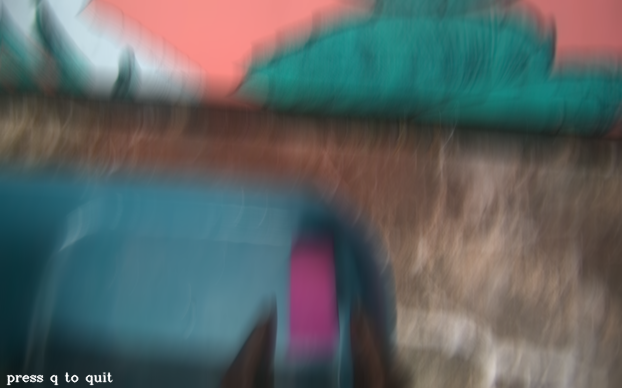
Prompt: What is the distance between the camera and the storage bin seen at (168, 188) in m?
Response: 0.112 metres

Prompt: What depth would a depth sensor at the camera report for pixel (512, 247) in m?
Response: 0.161 metres

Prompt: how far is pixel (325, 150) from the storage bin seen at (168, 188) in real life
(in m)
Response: 0.112 metres

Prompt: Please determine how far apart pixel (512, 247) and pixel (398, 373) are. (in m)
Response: 0.160 metres

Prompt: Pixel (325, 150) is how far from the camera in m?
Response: 0.177 metres

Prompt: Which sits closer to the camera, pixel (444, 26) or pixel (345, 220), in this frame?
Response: pixel (345, 220)

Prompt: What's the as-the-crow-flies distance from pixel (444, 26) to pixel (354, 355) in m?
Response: 0.177 metres

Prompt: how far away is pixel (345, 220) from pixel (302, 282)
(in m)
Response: 0.063 metres

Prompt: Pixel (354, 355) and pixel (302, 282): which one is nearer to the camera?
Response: pixel (354, 355)

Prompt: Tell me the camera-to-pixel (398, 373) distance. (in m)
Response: 0.062 metres

